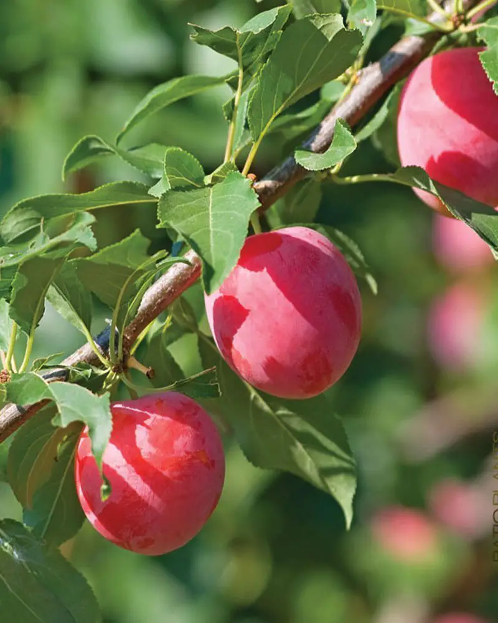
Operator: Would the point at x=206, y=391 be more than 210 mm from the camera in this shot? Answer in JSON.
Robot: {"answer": true}
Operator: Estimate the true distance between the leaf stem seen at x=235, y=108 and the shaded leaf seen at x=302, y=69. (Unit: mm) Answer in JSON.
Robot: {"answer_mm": 25}
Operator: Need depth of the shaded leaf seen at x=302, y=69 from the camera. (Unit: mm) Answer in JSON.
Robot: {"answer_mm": 342}
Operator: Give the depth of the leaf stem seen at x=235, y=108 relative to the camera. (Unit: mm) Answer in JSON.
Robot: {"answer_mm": 357}
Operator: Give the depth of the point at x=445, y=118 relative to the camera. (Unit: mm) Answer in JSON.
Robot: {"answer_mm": 369}
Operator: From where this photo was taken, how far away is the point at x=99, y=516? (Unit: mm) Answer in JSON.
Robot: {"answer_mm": 344}
